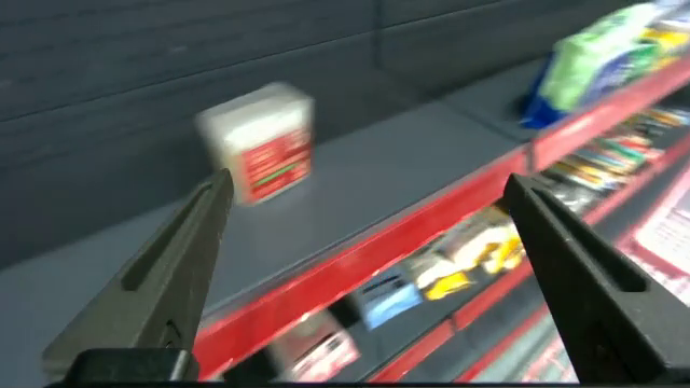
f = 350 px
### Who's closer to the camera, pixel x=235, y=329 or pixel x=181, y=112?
pixel x=235, y=329

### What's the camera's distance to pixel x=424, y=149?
409 mm

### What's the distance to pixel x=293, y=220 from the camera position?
342 mm

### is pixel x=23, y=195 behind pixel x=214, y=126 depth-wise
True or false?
true

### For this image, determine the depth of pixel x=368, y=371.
638 mm

